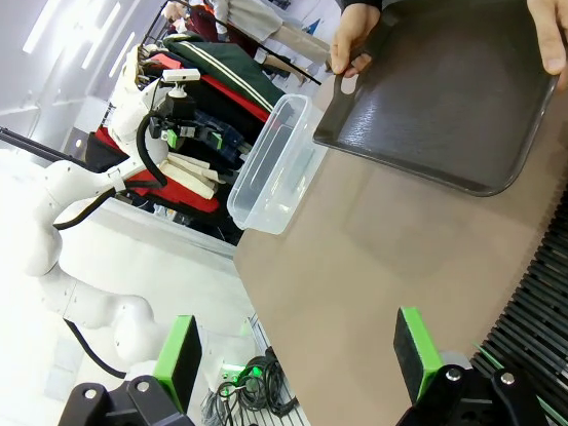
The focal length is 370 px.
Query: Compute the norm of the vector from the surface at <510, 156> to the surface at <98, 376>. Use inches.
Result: around 97.7 inches
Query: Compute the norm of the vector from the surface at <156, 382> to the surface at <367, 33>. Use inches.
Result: around 24.7 inches
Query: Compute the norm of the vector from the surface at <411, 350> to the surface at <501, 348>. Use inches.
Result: around 10.6 inches
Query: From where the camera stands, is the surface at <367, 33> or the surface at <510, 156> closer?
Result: the surface at <510, 156>
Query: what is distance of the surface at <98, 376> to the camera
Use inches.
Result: around 79.5 inches
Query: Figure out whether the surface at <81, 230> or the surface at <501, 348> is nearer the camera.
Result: the surface at <501, 348>
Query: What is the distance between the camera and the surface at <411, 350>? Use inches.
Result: around 4.7 inches
